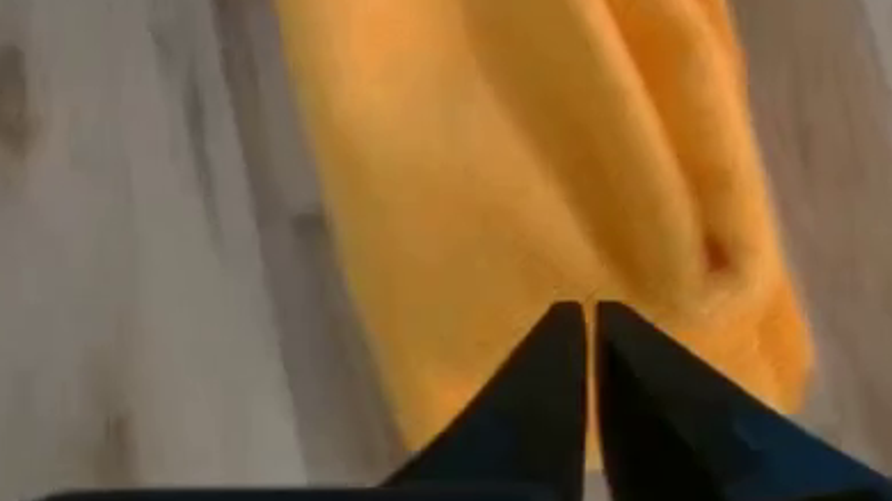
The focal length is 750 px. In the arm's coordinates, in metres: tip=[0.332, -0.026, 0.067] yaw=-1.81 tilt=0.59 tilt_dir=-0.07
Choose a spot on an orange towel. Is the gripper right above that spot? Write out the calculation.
Orange towel: at (508, 42)
Spot straight below the gripper: (601, 350)
Error right in the image ≈ -0.021 m
Error up in the image ≈ 0.074 m
Image right, in the arm's axes = (cos(yaw), sin(yaw)) = (cos(-1.81), sin(-1.81)) = (-0.237, -0.972)
Image up, in the arm's axes = (-sin(yaw), cos(yaw)) = (0.972, -0.237)
Move = error right × image right + error up × image up = -0.021 × (-0.237, -0.972) + 0.074 × (0.972, -0.237) = (0.077, 0.003) m
New position = tip + move = (0.332, -0.026) + (0.077, 0.003) = (0.409, -0.023) m
Length of the move = √(0.077² + 0.003²) = 0.077 m
Lined up (within 0.02 m)? 0.077 ≥ 0.02, so no
